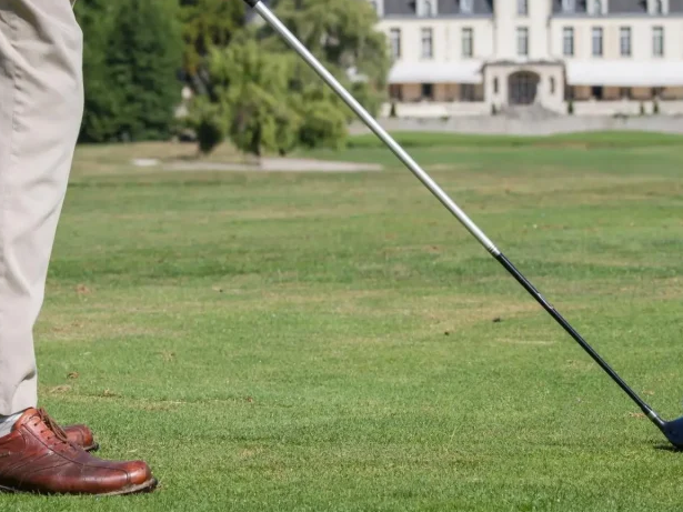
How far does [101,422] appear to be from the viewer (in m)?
6.16

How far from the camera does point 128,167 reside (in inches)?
2029

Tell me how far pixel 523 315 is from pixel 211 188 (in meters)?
24.3

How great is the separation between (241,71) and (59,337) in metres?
42.7

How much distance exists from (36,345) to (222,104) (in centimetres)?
4388

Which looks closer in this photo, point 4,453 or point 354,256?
point 4,453

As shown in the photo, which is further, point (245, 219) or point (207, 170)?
point (207, 170)

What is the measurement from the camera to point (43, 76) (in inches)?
181

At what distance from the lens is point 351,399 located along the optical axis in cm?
689

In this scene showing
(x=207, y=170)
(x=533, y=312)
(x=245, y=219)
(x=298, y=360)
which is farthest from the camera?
(x=207, y=170)

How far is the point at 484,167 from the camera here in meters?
47.3

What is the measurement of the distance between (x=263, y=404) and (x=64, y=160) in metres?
2.22

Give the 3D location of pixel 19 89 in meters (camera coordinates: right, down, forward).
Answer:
(-0.87, -0.45, 4.56)

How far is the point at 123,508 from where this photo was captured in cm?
428

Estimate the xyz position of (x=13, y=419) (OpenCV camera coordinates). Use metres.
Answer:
(-0.91, 0.45, 4.68)

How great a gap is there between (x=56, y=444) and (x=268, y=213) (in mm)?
19991

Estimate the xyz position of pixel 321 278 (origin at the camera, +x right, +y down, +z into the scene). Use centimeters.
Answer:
(-16, 18, 1377)

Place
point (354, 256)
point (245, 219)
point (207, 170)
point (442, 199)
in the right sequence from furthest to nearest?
point (207, 170) > point (245, 219) > point (354, 256) > point (442, 199)

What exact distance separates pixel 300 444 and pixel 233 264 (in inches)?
379

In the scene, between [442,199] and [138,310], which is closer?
[442,199]

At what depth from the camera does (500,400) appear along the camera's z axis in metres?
6.86

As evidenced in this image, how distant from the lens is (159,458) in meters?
5.19

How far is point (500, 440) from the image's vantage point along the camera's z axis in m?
5.65
